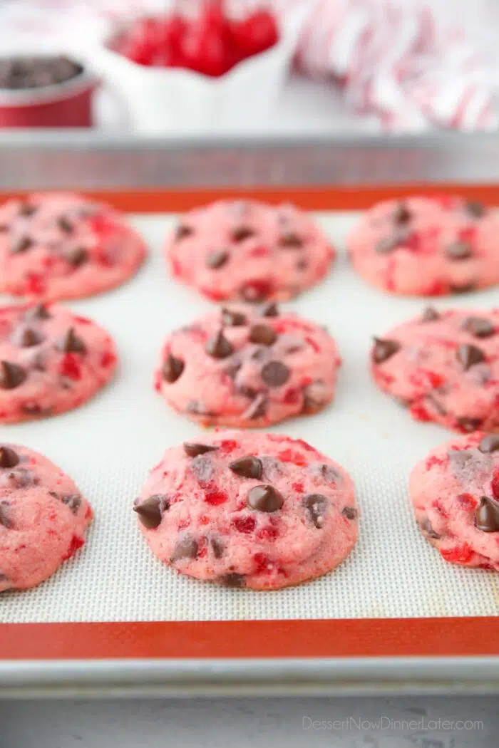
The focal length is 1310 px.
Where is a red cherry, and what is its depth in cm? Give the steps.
Pixel: (254, 33)
Endpoints: (234, 47), (274, 19)
Apparent span = sqrt((274 - 234)**2 + (47 - 19)**2) = 49 px
Actual span ~ 2.4 cm
Distance from the camera = focal length * actual span / apparent span = 1310 * 2.4 / 49 = 64.2 cm
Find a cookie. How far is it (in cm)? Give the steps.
Pixel: (249, 511)
Endpoints: (135, 502), (357, 518)
Apparent span = sqrt((357 - 135)**2 + (518 - 502)**2) = 223 px
Actual span ~ 7.5 cm
Distance from the camera = focal length * actual span / apparent span = 1310 * 7.5 / 223 = 44.1 cm
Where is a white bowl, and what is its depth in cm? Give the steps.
Pixel: (194, 90)
Endpoints: (118, 93), (281, 85)
Apparent span = sqrt((281 - 118)**2 + (93 - 85)**2) = 163 px
Actual span ~ 8.0 cm
Distance from the camera = focal length * actual span / apparent span = 1310 * 8.0 / 163 = 64.3 cm
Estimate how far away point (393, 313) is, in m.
0.524
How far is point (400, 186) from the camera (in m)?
0.580
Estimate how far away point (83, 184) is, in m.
0.583
